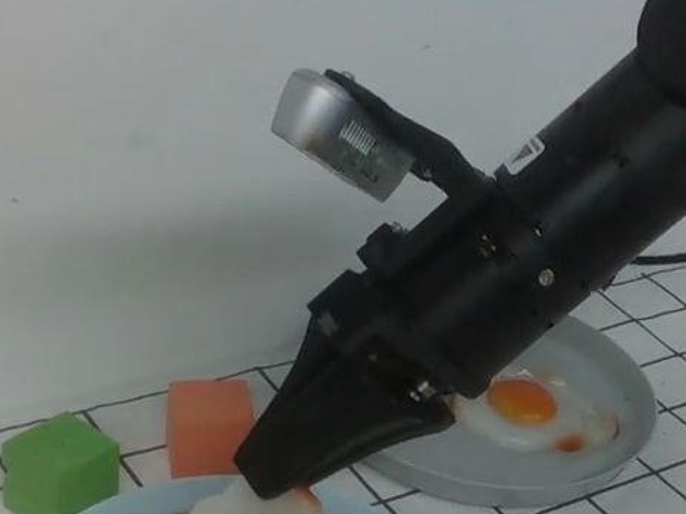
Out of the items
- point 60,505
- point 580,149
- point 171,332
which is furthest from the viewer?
point 171,332

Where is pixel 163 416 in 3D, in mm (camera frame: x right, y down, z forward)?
(-89, 79, 659)

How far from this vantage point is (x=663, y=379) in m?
0.78

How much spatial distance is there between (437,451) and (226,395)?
0.372 feet

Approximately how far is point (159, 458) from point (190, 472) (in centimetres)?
3.2

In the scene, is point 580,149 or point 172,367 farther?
point 172,367

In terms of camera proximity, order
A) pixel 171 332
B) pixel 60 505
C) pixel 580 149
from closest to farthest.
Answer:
pixel 580 149 < pixel 60 505 < pixel 171 332

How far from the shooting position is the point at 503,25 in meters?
0.69

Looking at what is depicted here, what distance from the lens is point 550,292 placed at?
43.3cm

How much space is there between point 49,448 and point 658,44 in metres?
0.30

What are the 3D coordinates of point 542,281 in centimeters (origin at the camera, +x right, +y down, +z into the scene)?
(6.5, 0.8, 43.1)

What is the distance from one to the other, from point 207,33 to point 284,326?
0.17m

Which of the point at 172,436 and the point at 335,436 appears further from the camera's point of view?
the point at 172,436

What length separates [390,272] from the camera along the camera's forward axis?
44.2 centimetres

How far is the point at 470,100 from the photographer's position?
2.316ft

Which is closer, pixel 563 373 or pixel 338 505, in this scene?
pixel 338 505

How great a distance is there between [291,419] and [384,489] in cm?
18.6

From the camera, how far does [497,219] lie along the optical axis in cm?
43.3

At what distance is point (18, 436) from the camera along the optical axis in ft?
1.88

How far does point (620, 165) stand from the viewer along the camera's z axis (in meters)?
0.43

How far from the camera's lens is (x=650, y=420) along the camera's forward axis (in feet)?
2.26

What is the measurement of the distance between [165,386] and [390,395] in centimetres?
26.0

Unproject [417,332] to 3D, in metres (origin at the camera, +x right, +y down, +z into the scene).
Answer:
(0.025, 0.025, 0.434)
